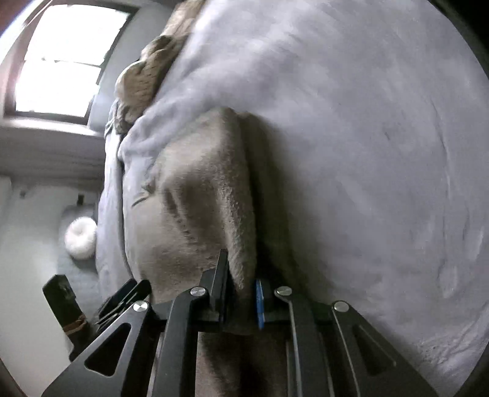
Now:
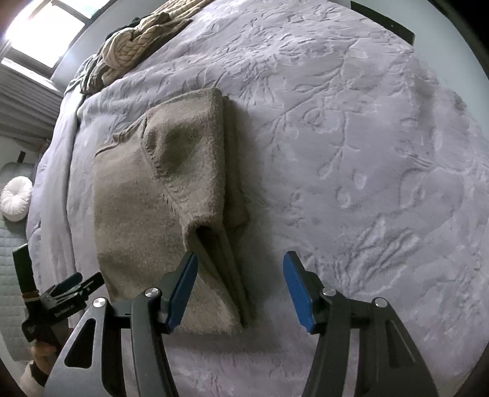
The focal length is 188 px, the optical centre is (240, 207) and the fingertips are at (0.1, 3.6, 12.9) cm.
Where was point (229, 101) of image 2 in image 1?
[250, 118]
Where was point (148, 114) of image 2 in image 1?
[162, 161]
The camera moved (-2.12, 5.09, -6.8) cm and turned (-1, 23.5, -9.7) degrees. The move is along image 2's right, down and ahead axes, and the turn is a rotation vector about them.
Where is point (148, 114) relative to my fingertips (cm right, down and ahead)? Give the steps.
Match in image 1: (162, 161)
Lens distortion: too large to triangulate
Depth by eye: about 20.9 cm
Right of the camera: about -12.4 cm
Down from the camera: about -12.6 cm
Offset = (right, down, depth) - fingertips = (-12.4, -12.6, 20.9) - (0.1, 3.6, 12.9) = (-12.5, -16.2, 8.0) cm
If I closed now, would that point be between the fingertips? no
